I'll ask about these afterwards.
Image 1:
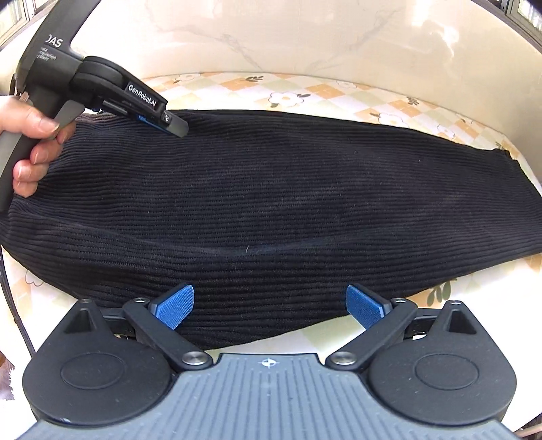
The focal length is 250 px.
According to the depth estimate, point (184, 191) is 21.4cm from the camera.
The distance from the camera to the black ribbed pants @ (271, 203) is 21.3cm.
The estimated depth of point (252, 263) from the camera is 16.7cm.
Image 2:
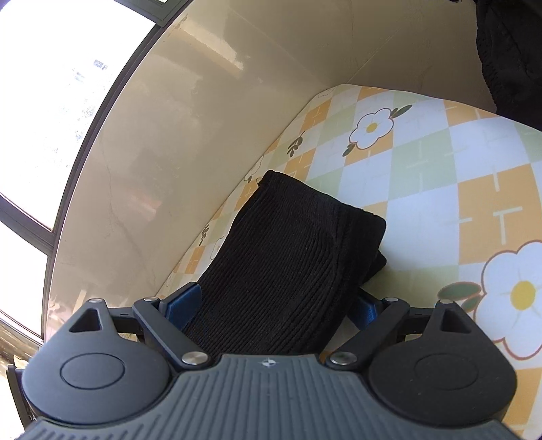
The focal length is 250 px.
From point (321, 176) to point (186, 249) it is 39.0cm.
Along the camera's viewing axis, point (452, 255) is 11.6cm out.
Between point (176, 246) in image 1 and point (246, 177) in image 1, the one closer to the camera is point (176, 246) in image 1.
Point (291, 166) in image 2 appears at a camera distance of 33.0cm.
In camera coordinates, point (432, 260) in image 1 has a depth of 17.9cm.
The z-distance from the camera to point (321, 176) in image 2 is 26.4cm.
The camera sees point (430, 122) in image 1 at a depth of 35.2cm.
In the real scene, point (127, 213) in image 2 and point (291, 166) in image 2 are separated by 36.3cm, point to point.
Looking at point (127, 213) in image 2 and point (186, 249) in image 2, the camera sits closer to point (127, 213) in image 2.
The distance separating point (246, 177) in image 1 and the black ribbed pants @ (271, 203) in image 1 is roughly 3.8cm.
